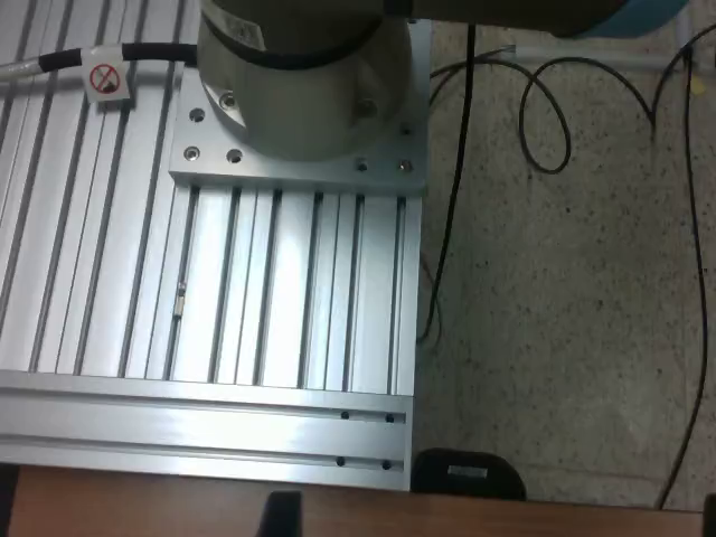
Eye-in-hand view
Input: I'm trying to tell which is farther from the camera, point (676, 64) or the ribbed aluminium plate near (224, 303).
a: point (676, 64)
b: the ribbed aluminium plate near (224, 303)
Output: a
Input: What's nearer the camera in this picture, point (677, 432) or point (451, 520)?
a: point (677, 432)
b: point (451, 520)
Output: b
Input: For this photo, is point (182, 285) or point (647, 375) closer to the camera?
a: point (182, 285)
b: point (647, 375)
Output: a
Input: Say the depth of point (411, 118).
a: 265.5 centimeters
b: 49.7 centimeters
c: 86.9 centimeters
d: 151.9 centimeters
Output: b
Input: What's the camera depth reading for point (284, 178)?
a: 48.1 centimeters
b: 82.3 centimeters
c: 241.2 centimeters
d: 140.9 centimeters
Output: a
